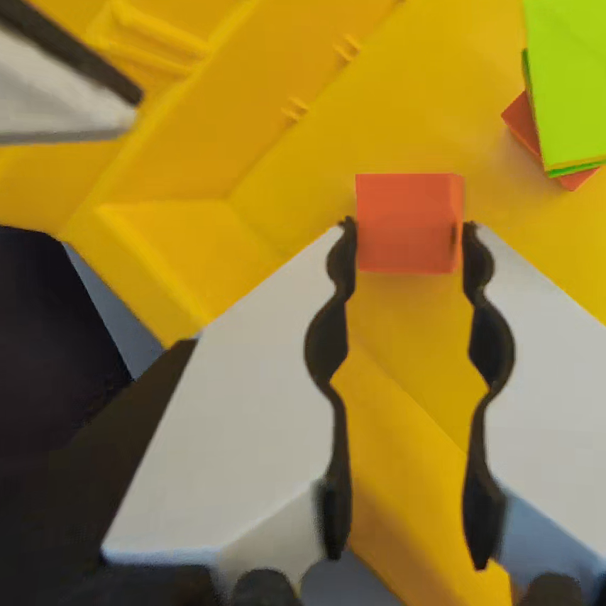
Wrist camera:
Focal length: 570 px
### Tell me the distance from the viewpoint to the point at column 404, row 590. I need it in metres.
Around 0.14 metres

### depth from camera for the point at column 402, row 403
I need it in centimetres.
Around 17 centimetres

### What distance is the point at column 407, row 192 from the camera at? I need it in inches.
Around 5 inches

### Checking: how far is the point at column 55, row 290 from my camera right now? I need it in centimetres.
Around 26 centimetres

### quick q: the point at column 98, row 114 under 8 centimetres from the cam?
Yep

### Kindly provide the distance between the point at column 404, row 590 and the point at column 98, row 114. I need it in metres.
Around 0.13 metres

